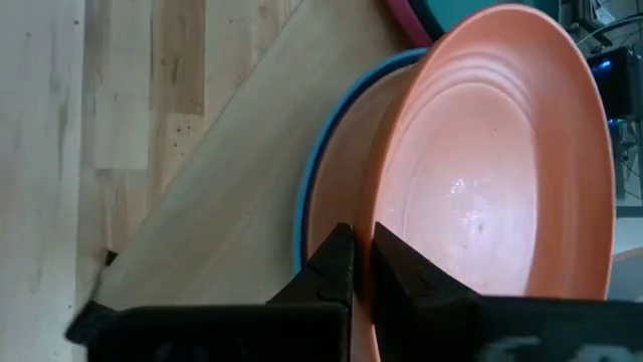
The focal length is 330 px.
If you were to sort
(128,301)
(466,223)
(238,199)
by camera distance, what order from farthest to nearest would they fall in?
(466,223) → (238,199) → (128,301)

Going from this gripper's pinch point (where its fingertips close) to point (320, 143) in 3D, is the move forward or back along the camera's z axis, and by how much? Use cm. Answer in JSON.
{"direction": "forward", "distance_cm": 3.4}

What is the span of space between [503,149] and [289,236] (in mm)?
131

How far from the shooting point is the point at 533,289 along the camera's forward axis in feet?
0.658

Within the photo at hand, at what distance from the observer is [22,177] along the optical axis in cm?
22.0

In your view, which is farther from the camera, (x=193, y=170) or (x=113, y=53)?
(x=113, y=53)

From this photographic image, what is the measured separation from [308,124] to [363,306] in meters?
0.109

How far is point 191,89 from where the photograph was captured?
11.26 inches

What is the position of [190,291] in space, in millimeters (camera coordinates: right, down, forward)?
(-58, 47, 137)

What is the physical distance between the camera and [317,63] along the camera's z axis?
0.182 meters

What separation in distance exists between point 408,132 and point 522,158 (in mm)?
100

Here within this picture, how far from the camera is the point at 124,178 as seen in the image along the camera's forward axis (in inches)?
9.92

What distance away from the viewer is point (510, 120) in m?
0.184

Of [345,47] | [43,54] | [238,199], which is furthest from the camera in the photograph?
[43,54]

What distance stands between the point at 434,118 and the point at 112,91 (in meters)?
0.245

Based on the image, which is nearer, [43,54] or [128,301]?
[128,301]

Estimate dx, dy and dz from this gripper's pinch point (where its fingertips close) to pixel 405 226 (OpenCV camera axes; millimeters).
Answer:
(24, 2, 35)

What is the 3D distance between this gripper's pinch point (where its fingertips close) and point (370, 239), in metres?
0.019

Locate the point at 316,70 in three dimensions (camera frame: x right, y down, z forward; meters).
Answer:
(-0.006, -0.062, 0.181)

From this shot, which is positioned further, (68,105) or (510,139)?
(68,105)

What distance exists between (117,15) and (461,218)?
299 millimetres

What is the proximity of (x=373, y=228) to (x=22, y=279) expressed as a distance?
25.3 cm

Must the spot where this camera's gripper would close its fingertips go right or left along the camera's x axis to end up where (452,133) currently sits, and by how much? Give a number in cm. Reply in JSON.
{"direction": "right", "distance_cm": 5.1}

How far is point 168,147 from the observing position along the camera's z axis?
27.1 centimetres

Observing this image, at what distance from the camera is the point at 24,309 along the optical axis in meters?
0.214

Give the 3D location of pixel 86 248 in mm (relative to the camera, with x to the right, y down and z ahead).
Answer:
(-176, 49, 235)

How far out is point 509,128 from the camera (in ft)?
0.606
